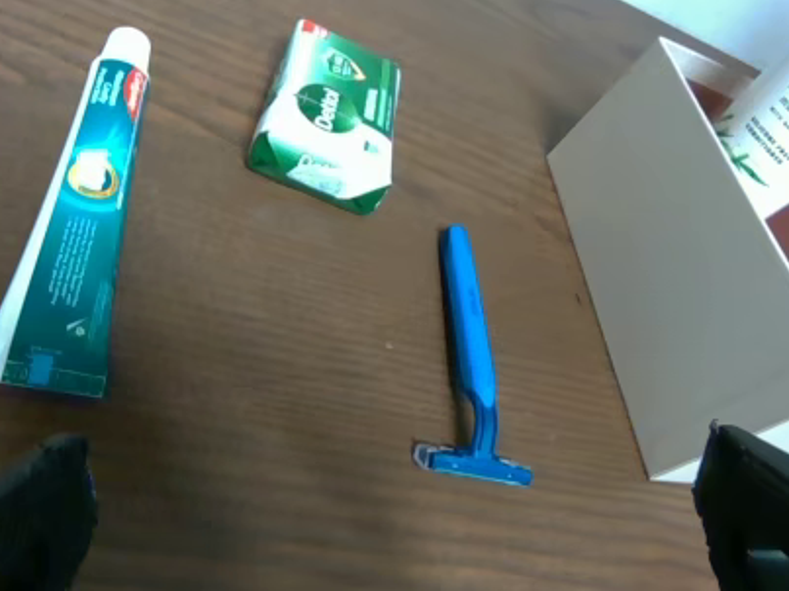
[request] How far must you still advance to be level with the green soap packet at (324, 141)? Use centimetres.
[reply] Around 17.5 centimetres forward.
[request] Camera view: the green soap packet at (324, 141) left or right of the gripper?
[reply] Should be left.
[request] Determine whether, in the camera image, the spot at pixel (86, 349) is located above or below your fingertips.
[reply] In the camera image, the spot at pixel (86, 349) is above the fingertips.
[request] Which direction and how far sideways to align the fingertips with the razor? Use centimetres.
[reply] Should be 3.0 centimetres to the right.
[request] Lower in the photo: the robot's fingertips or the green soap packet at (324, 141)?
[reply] The robot's fingertips are lower in the photo.
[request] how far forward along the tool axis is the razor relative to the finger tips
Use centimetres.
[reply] Close to 9.1 centimetres.
